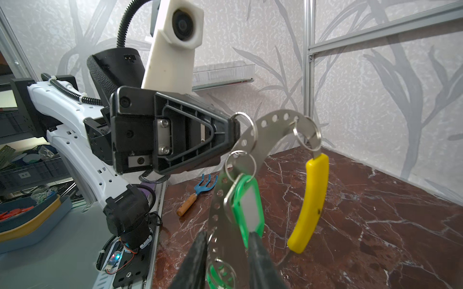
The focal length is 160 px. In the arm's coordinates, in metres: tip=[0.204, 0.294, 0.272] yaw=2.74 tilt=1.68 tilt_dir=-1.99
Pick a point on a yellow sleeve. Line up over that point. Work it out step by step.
Yellow sleeve: pixel (310, 200)
Going straight down, the gripper lands: below the picture
Offset right in the picture ≈ 0.062 m
Offset up in the picture ≈ 0.025 m
Picture right, in the arm's axes = (cos(yaw), sin(yaw)) = (cos(2.74), sin(2.74)) = (-0.920, 0.391)
Picture up, in the arm's axes = (-sin(yaw), cos(yaw)) = (-0.391, -0.920)
Move = offset right * picture right + offset up * picture up = 0.062 * (-0.920, 0.391) + 0.025 * (-0.391, -0.920) = (-0.067, 0.001) m
Target = tip + move = (0.204, 0.294) + (-0.067, 0.001) = (0.137, 0.295) m
Length of the move = sqrt((-0.067)^2 + 0.001^2) = 0.067 m
Lined up to begin with (within 0.02 m)? 0.067 >= 0.02, so no
